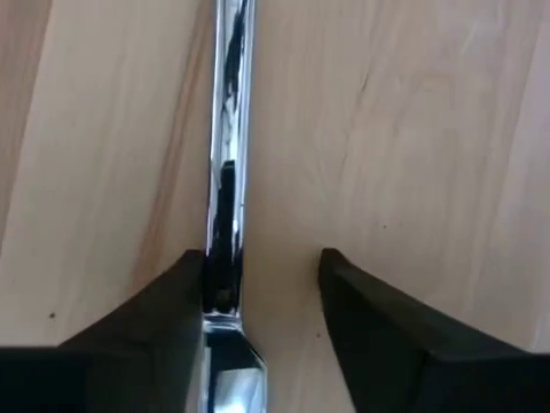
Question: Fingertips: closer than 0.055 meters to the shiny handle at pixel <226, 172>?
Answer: yes

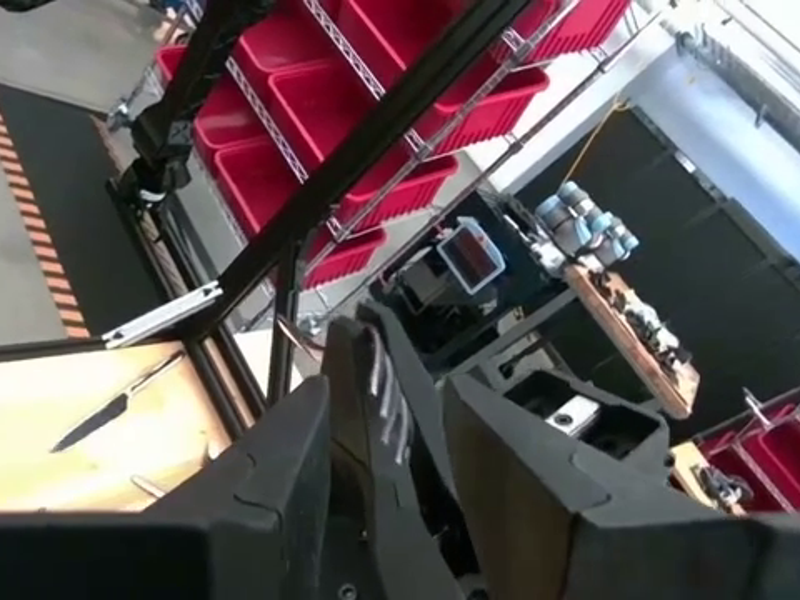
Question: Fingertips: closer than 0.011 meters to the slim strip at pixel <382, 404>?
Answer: no

